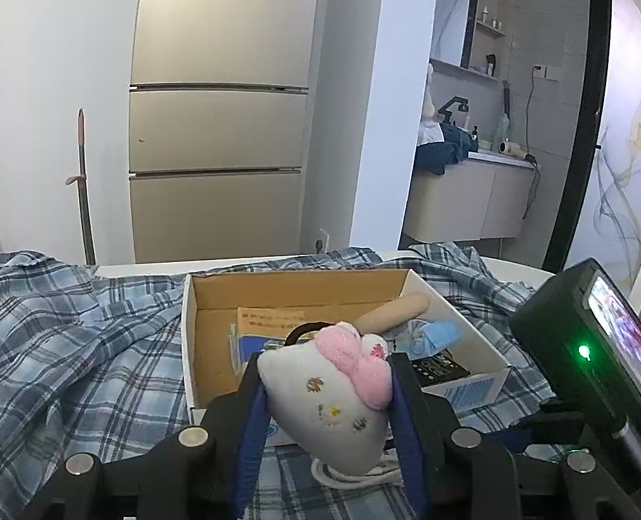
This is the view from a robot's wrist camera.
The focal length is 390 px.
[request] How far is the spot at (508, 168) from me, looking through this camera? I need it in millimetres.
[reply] Along the camera's viewing axis, the spot at (508, 168) is 1660 mm out.
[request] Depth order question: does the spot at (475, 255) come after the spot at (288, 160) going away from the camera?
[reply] No
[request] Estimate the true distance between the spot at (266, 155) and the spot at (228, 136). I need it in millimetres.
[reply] The vector from the spot at (266, 155) to the spot at (228, 136) has a length of 132 mm.
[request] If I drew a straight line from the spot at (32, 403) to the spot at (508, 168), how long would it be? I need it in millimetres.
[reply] From the spot at (32, 403) to the spot at (508, 168) it is 1898 mm.
